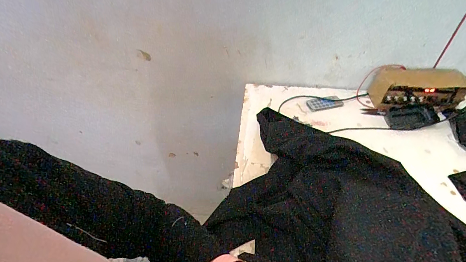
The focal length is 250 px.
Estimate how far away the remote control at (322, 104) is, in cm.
60.5
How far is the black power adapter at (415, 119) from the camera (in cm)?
55.2
